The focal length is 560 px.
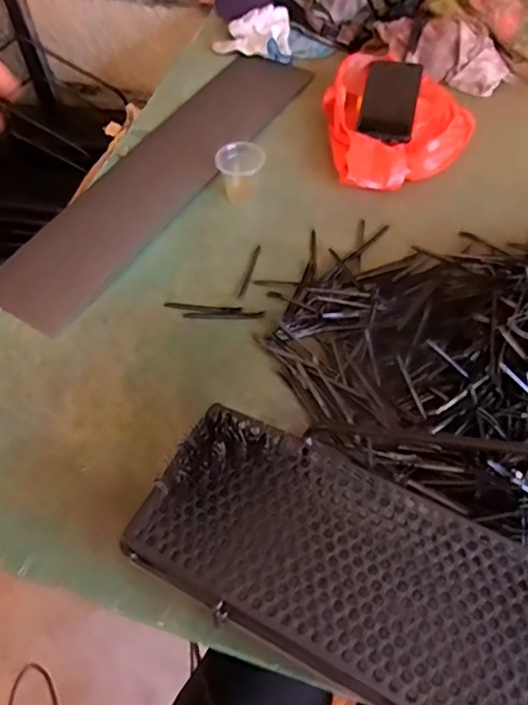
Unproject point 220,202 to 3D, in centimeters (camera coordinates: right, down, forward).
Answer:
(-5.9, -20.1, 75.4)

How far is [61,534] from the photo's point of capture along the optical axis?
1.706 feet

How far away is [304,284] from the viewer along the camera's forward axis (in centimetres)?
67.8

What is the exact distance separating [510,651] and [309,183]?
1.946 ft

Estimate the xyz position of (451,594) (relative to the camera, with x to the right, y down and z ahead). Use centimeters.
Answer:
(13.5, 17.4, 40.3)

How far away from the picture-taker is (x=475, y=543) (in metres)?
0.422

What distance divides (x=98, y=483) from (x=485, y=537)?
35.1cm

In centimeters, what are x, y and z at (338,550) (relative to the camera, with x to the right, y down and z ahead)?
(5.6, 15.0, 42.6)

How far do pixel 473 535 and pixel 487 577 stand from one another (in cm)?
3.0

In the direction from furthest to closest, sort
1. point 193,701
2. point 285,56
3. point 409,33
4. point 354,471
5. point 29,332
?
point 285,56, point 409,33, point 29,332, point 193,701, point 354,471

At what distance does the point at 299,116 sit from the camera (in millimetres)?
841

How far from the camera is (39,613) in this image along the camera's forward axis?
986 millimetres

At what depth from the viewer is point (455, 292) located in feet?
1.991

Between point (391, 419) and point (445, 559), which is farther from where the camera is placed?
point (391, 419)

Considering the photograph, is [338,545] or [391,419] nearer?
[338,545]

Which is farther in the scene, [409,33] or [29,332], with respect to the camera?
[409,33]

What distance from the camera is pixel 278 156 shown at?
0.799 m

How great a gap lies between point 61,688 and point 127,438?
64.6 cm

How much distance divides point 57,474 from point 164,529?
16.6 cm

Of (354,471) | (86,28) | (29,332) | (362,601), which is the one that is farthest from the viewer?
(86,28)

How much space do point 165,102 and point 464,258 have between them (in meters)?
0.527

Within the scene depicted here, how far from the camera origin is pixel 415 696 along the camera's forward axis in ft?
1.216

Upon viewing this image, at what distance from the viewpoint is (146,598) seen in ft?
1.603
